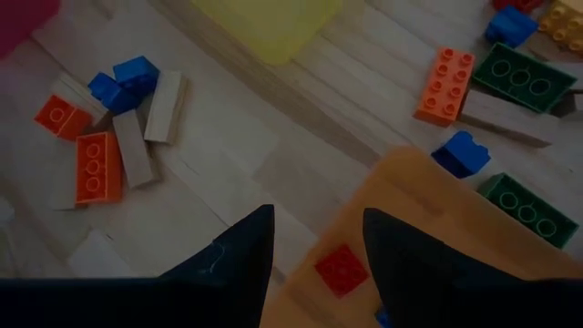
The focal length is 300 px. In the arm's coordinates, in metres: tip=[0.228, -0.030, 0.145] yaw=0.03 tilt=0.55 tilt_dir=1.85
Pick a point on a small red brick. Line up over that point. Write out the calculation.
Small red brick: pixel (342, 268)
Going straight down, the gripper lands at: (333, 216)
Offset right in the image ≈ 0.007 m
Offset up in the image ≈ -0.041 m
Image right, in the arm's axes = (cos(yaw), sin(yaw)) = (cos(0.03), sin(0.03)) = (1.000, 0.030)
Image up, in the arm's axes = (-sin(yaw), cos(yaw)) = (-0.030, 1.000)
Move = offset right · image right + offset up · image up = 0.007 · (1.000, 0.030) + (-0.041) · (-0.030, 1.000) = (0.008, -0.041) m
New position = tip + move = (0.228, -0.030) + (0.008, -0.041) = (0.236, -0.071) m
Distance to move = √(0.008² + (-0.041)²) = 0.042 m
Lined up before moving (within 0.02 m)? 0.042 ≥ 0.02, so no
